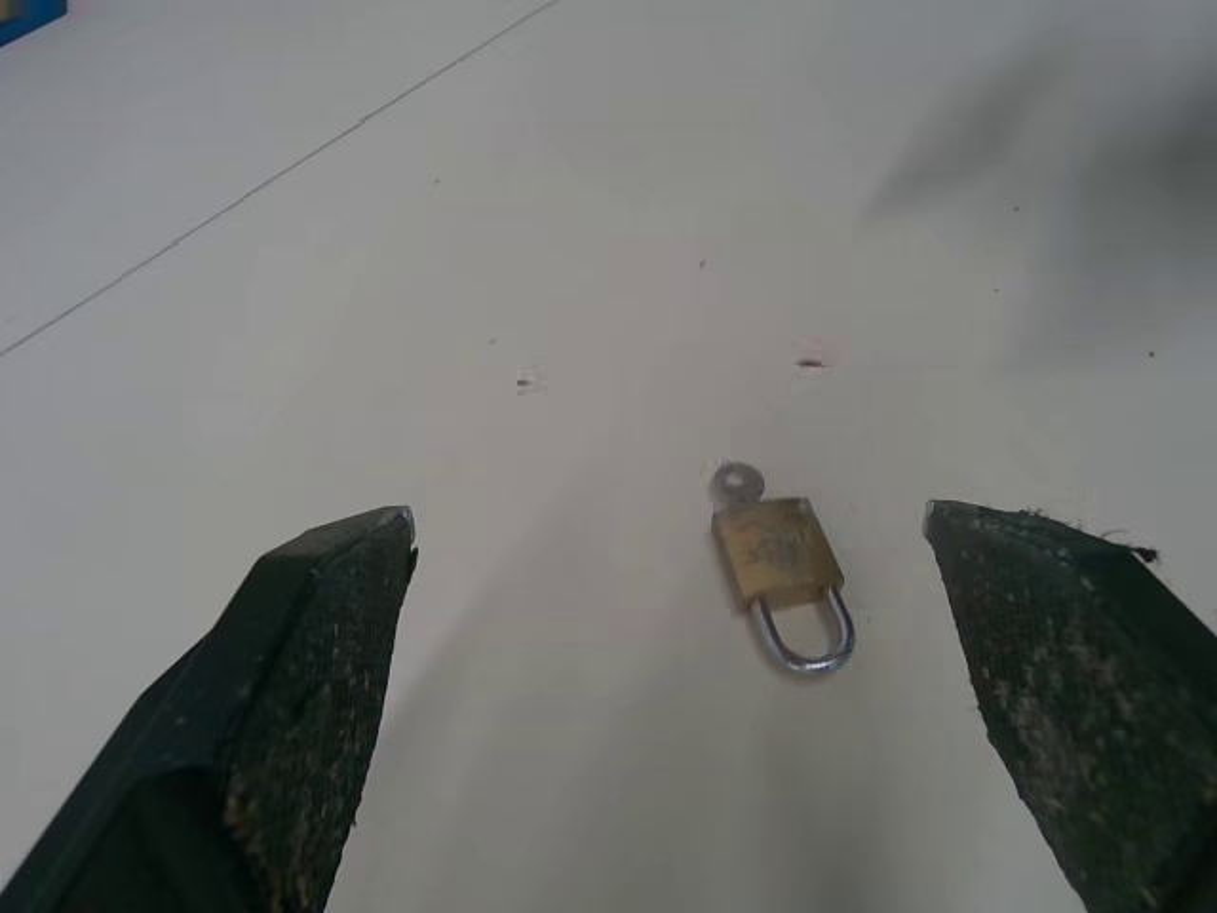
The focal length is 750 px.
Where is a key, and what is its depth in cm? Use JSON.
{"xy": [734, 487], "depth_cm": 18.8}
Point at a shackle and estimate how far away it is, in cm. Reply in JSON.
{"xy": [811, 636], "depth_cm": 16.1}
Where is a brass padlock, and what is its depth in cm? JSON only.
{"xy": [780, 552], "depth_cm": 16.8}
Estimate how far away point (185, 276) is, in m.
0.26
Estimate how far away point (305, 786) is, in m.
0.07
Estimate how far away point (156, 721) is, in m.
0.06
